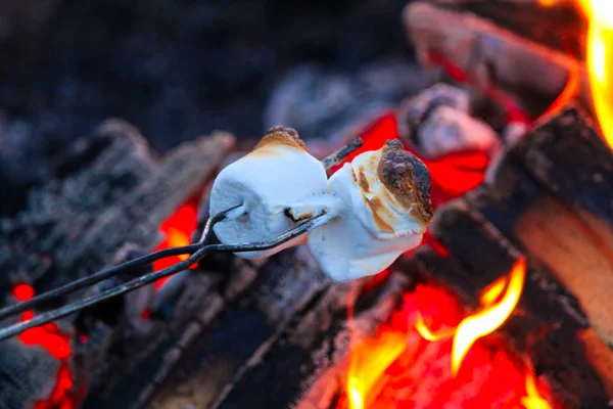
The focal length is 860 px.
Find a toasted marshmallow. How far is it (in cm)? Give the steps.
Pixel: (374, 213)
Opposite edges: (331, 277), (412, 154)
Apparent size = √((412 − 331)² + (277 − 154)²) = 147 px
True size ≈ 4.0 cm
Depth = focal length × true size / apparent size = 860 × 4.0 / 147 = 23.4 cm
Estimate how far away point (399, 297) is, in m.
0.289
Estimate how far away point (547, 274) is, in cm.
27.7
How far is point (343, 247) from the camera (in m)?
0.237
